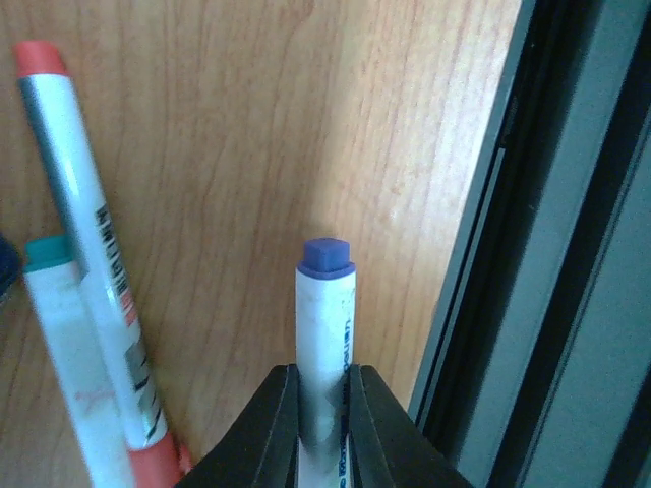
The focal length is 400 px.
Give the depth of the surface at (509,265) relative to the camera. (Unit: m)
about 0.10 metres
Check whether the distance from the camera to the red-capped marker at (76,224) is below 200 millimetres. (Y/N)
Y
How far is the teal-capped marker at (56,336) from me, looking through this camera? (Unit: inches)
about 4 inches
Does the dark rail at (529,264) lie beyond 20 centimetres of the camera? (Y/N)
N
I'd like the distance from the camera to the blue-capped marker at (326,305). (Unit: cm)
about 8 centimetres
